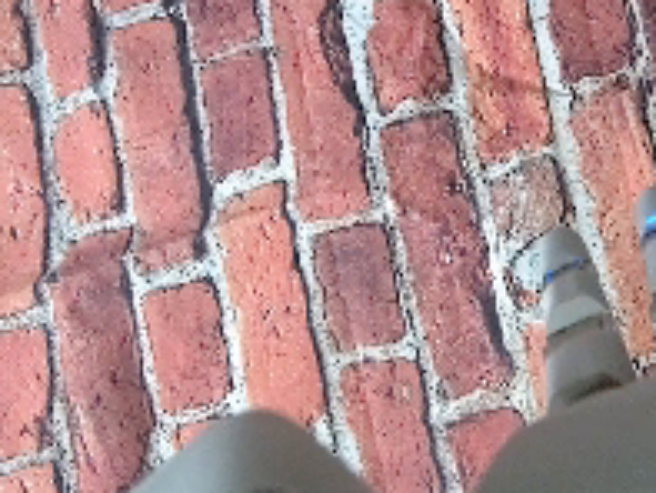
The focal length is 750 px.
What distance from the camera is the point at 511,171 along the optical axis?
526 millimetres

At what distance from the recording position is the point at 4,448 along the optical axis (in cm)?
68.7

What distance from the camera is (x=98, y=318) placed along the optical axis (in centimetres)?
66.6

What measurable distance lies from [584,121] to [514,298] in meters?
0.13

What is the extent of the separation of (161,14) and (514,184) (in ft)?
1.05

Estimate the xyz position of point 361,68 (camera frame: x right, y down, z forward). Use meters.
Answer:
(0.027, -0.124, 0.587)

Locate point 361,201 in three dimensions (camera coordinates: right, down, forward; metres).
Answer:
(0.028, -0.031, 0.578)

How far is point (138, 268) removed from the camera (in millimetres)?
657

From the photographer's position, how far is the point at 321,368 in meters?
0.59

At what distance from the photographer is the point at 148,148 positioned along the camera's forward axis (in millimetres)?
665

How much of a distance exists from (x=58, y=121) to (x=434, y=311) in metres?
0.34

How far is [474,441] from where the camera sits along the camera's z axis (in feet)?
1.79

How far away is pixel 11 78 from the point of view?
731 millimetres

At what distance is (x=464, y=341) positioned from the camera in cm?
54.7

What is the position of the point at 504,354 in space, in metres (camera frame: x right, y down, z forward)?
(0.125, 0.072, 0.533)
